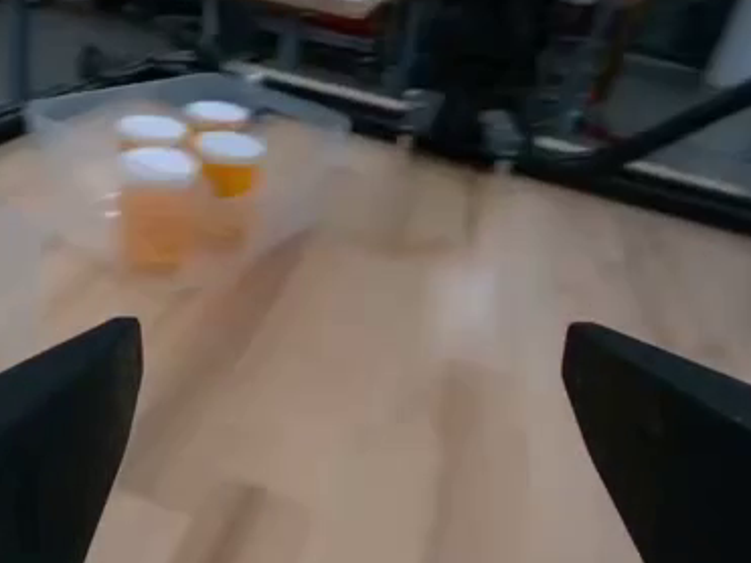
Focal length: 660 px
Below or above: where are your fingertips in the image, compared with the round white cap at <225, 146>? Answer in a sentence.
In the image, the fingertips are below the round white cap at <225, 146>.

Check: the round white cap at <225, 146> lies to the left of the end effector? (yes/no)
Yes

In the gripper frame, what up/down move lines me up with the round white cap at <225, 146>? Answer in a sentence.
Go 0.034 m down.

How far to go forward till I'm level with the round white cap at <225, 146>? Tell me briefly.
About 0.338 m.

